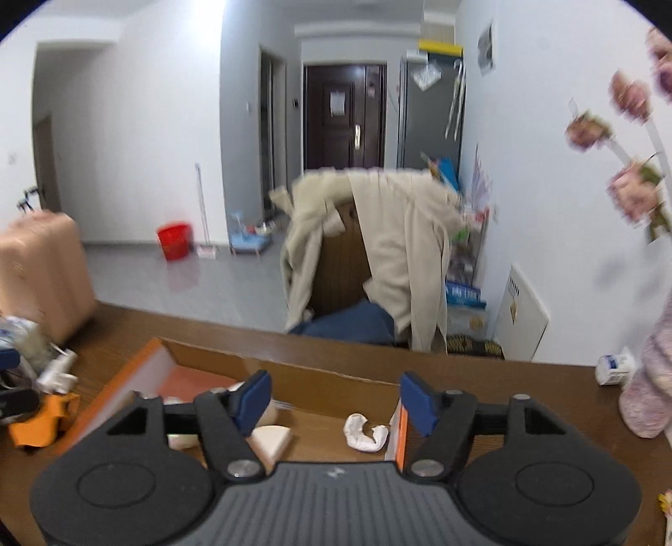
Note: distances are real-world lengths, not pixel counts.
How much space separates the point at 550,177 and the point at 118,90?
358.1 centimetres

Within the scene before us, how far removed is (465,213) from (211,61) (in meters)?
2.316

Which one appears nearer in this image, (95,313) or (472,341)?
(95,313)

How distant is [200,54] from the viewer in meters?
1.798

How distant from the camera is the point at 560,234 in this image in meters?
0.786

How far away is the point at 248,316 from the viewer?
1913 millimetres

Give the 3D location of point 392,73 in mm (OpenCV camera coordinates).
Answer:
(741, -3137, 3370)

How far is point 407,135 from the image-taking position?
2.401 metres

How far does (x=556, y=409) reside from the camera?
1.167 feet

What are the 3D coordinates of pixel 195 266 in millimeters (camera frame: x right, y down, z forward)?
(-1244, -318, 2520)

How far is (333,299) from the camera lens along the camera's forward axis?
1.010 meters

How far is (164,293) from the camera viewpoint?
7.018 ft

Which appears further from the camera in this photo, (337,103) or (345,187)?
(337,103)

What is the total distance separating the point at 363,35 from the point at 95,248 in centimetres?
454.3

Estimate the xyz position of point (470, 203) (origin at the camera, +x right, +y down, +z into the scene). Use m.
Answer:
(0.939, -0.711, 2.002)

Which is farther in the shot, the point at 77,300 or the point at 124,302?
the point at 124,302

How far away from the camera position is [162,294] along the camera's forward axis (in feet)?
6.968

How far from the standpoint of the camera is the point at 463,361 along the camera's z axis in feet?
1.501

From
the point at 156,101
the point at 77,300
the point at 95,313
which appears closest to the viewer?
the point at 77,300

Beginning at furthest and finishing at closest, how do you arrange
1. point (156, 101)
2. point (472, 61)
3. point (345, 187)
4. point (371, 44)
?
point (371, 44), point (156, 101), point (472, 61), point (345, 187)

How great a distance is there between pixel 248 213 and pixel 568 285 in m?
2.925

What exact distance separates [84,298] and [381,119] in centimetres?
430.7

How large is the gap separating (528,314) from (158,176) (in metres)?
3.065
